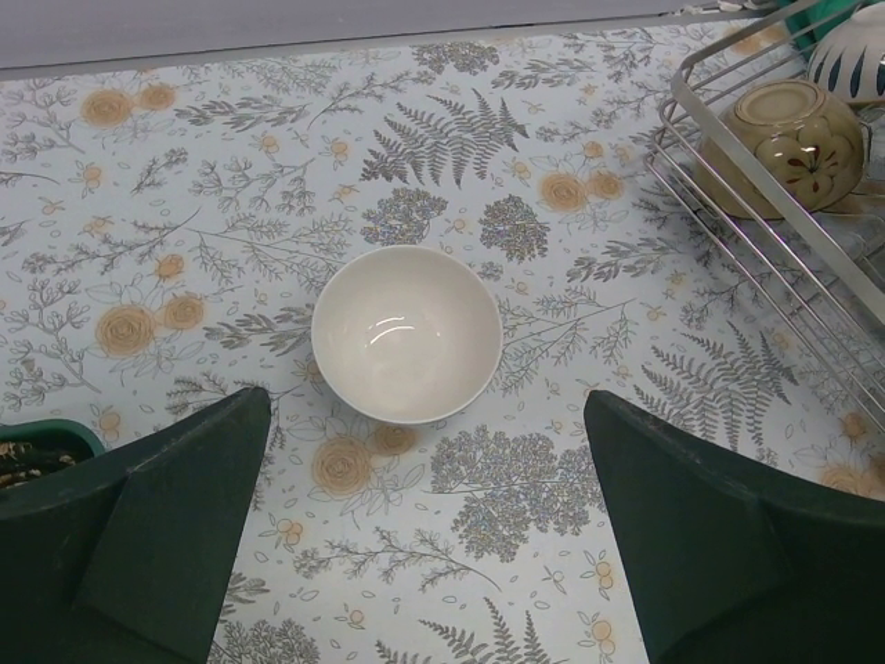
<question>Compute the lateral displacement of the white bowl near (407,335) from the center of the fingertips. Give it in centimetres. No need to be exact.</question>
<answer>Left: 2 centimetres.</answer>
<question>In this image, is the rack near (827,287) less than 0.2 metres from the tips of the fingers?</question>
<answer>Nope.</answer>
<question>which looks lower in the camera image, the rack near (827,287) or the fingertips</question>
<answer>The fingertips.</answer>
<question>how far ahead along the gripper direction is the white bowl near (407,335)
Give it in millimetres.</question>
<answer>172 millimetres.</answer>
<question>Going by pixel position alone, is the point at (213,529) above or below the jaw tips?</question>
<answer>Below.</answer>
